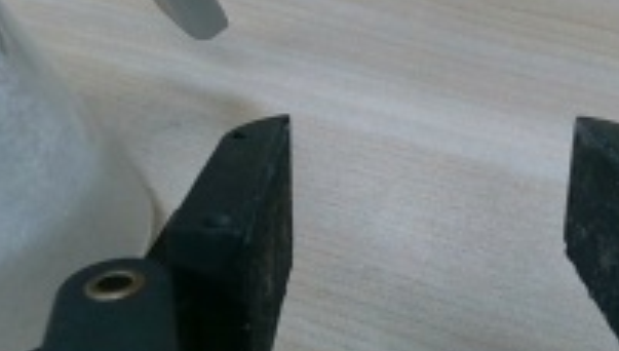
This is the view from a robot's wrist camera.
How much distance separates the camera from point x=602, y=20? (Unit: mm) Roughly is fine. -> 168 millimetres
Between point x=558, y=220 and point x=534, y=32, which is at greater depth? -> Point x=534, y=32
Less than 71 millimetres between the lens and point x=448, y=250? Yes or no? -> No
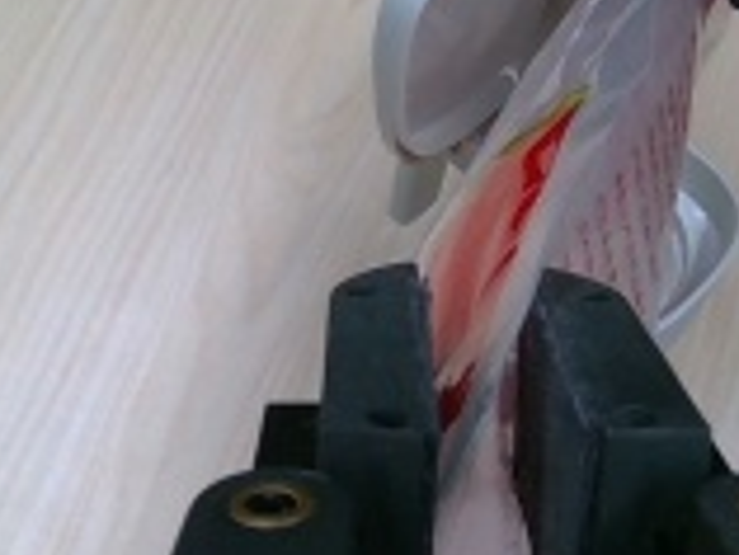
How much distance separates the camera from point x=303, y=157? (Unit: mm) Roughly is fine. -> 432 millimetres
Between point x=717, y=552 and point x=289, y=359, which is at greater depth? -> Point x=289, y=359
Less than 910 millimetres between the lens and point x=345, y=39? Yes or no? -> Yes
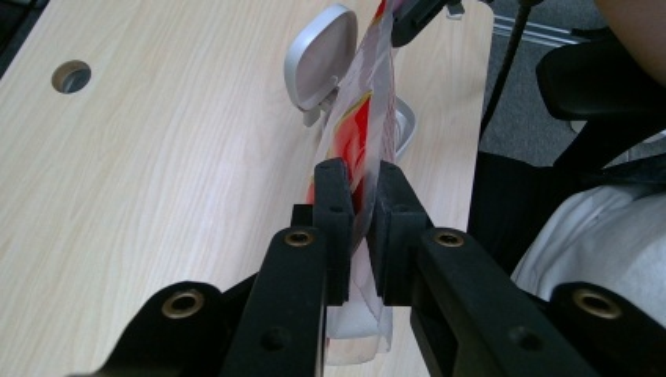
How much distance separates the camera from point x=548, y=220? (Unit: mm) Roughly is fine. -> 429 millimetres
Between point x=46, y=142 and point x=398, y=275, which is at greater depth? -> Point x=46, y=142
Less than 40 millimetres between the lens and point x=417, y=292? Yes or no? -> No
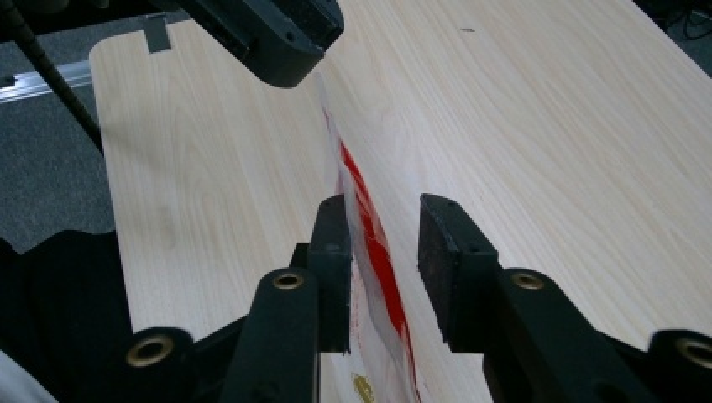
How much distance separates the camera from point x=210, y=326? (Unit: mm) Roughly is fine. -> 260 millimetres
Between point x=608, y=131 and point x=568, y=287, which is at greater depth? -> Point x=608, y=131
Less than 2000 millimetres between the lens and point x=118, y=26? Yes or no? -> Yes
